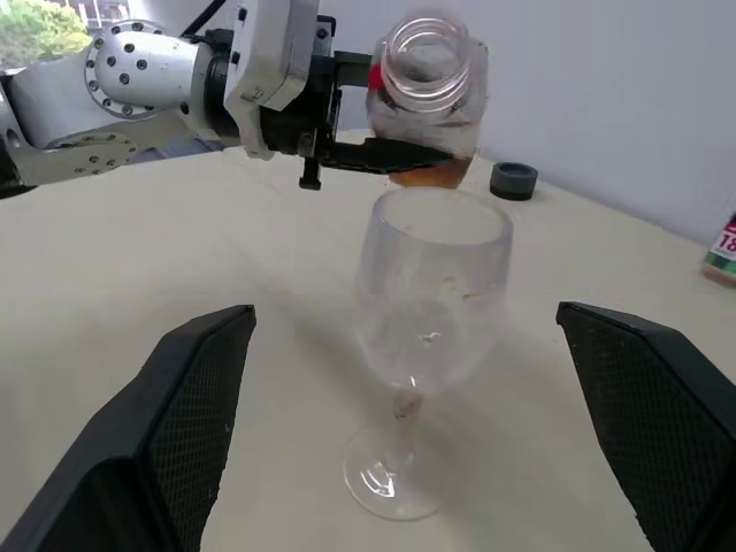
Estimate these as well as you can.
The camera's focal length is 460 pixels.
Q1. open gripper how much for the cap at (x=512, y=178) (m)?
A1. About 0.063 m, judging by the image.

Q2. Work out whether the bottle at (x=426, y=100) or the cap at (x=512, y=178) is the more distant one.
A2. Farther: the cap

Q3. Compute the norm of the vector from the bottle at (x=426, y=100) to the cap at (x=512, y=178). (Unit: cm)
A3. Roughly 47.5 cm.

